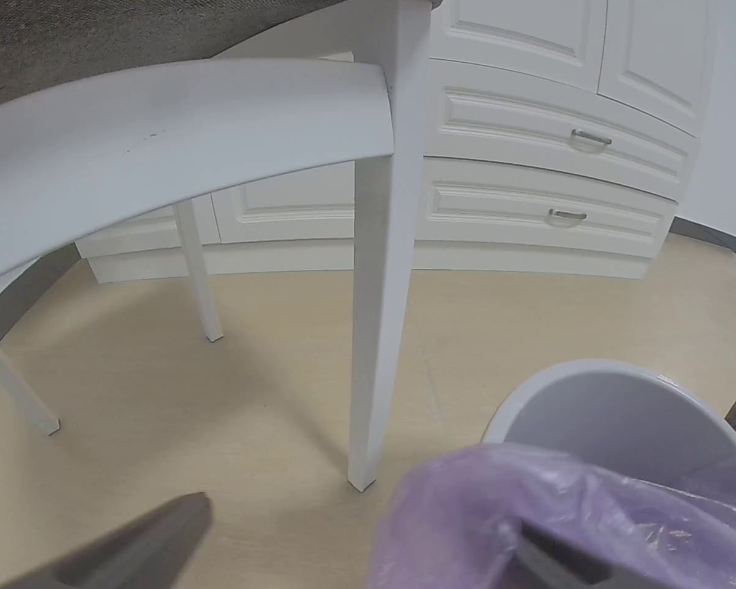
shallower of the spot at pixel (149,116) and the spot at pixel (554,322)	spot at pixel (149,116)
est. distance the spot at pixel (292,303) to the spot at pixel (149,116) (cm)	58.3
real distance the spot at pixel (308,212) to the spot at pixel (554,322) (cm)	56.3
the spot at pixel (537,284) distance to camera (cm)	75.3
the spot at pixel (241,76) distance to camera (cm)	8.1
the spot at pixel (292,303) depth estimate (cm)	63.5
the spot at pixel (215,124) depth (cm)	7.9
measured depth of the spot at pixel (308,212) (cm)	66.4
